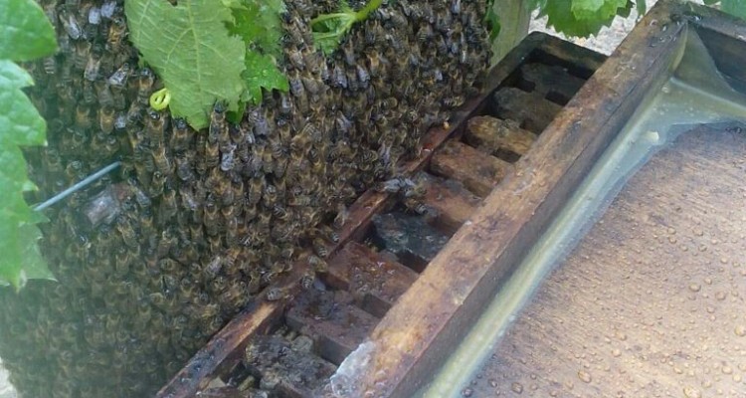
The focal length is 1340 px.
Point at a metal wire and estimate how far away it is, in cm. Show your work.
Position in the image: (77, 186)
Edges: (34, 209), (120, 162)
Size in the image = sqrt((120 - 34)**2 + (209 - 162)**2) = 98 px
True size ~ 5.7 cm
Depth = focal length * true size / size in the image = 1340 * 5.7 / 98 = 77.9 cm
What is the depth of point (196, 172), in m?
0.800
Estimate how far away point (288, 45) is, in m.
0.812
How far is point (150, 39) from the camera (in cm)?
73.8
